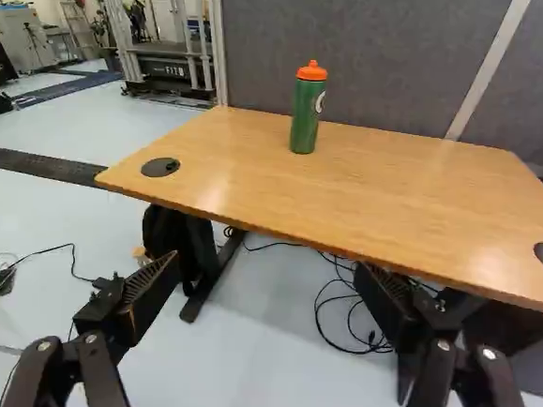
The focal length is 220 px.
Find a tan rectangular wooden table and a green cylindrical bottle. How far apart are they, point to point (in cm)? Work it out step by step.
Tan rectangular wooden table: pixel (380, 191), depth ≈ 50.7 cm
Green cylindrical bottle: pixel (305, 118), depth ≈ 56.5 cm
Offset in the image plane ≈ 24.9 cm
Depth offset = 56.5 − 50.7 = 5.8 cm
Distance = √(offset in the image plane² + depth offset²) = √(24.9² + 5.8²) = 25.6 cm
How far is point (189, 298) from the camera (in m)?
1.001
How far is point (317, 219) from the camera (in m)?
0.433
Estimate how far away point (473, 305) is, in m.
0.594
